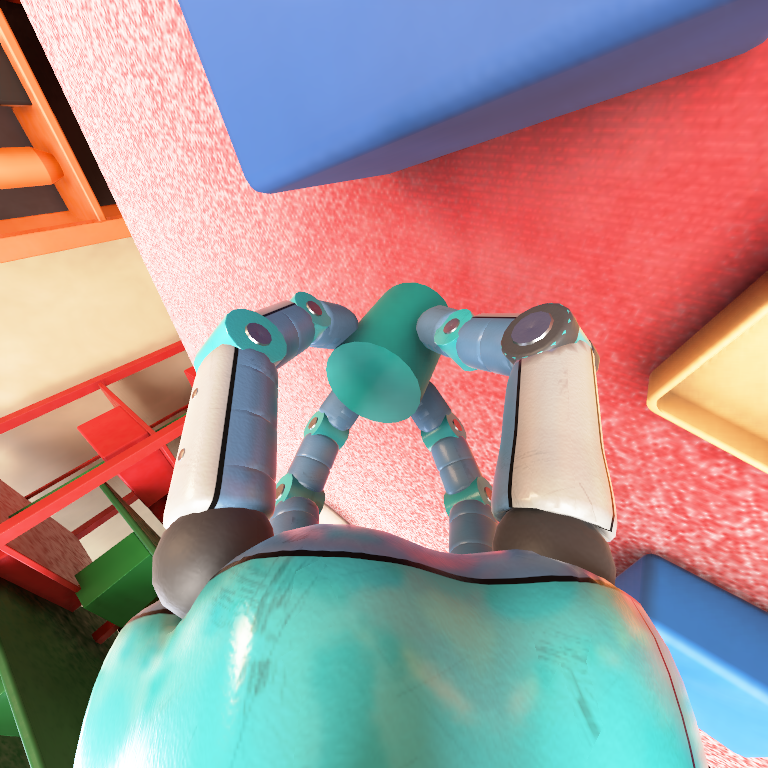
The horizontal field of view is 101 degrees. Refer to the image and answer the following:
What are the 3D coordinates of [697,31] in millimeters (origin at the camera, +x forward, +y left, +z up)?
(66, -66, 74)

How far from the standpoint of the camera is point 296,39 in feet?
0.306

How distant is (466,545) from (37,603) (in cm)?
251.4

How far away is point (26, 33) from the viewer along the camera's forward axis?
1.082 meters

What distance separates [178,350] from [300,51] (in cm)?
268.9

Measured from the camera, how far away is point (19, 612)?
1.389 metres

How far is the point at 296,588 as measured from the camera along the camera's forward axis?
0.029 metres

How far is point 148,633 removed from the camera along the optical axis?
0.042 metres

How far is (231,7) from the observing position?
0.328ft

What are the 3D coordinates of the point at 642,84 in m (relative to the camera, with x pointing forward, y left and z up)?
(0.116, -0.095, 0.111)

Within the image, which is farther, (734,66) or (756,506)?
(756,506)

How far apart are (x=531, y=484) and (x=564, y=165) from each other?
178mm

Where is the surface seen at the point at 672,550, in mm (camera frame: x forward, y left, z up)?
(231, -212, -122)

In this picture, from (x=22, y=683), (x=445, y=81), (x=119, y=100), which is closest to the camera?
(x=445, y=81)

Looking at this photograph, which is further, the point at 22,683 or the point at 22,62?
the point at 22,683

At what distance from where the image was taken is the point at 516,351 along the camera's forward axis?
0.066 meters

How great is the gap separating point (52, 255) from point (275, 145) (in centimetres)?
256.2

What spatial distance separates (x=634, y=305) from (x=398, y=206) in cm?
15.6

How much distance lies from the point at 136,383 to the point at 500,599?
9.916 feet

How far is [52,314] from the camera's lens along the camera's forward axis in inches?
73.77

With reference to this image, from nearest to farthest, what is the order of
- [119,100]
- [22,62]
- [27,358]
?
1. [119,100]
2. [22,62]
3. [27,358]

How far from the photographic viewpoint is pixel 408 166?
18.7 centimetres
